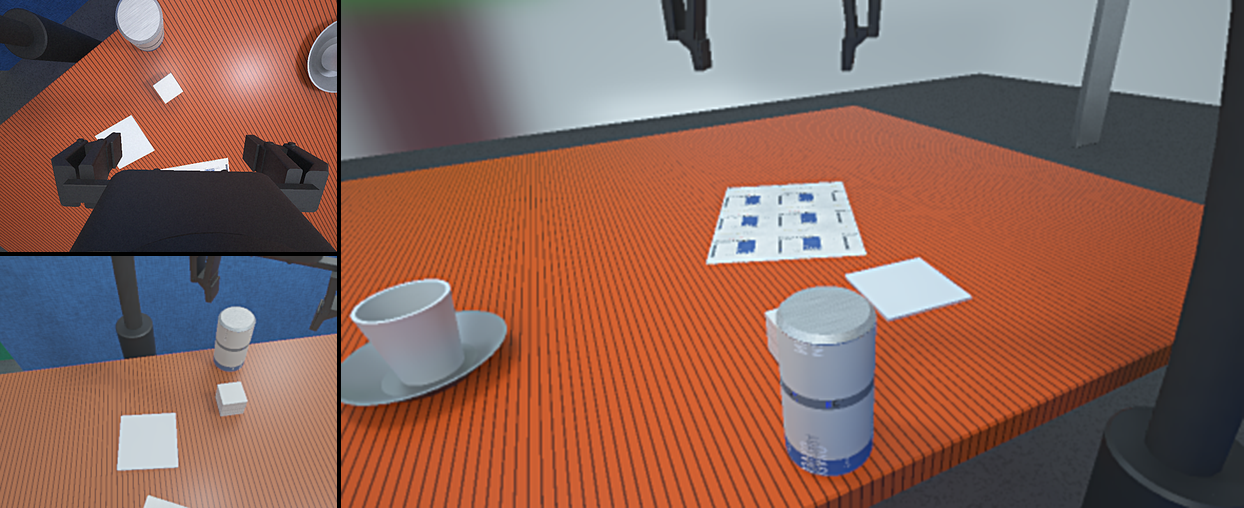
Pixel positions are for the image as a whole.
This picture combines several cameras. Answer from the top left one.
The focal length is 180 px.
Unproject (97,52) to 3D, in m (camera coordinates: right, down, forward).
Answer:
(-0.147, -0.154, 0.369)

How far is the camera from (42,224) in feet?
1.661

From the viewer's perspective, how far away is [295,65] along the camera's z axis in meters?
0.380

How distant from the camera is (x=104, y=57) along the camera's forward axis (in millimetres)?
373

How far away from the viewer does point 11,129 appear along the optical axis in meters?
0.419

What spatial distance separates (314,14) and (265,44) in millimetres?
104

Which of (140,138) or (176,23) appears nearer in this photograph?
(176,23)

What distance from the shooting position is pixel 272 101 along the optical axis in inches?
15.90

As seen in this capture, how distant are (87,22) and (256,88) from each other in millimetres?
896

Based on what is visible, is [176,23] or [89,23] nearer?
[176,23]

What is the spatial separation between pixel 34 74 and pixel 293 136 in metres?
1.200

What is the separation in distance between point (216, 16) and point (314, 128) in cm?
34.4

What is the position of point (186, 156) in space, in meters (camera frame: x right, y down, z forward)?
(0.045, 0.076, 0.444)

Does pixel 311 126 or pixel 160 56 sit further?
pixel 311 126

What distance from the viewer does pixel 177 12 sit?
34.8cm

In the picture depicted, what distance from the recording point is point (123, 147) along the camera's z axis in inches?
17.00

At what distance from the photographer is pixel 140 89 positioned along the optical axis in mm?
393

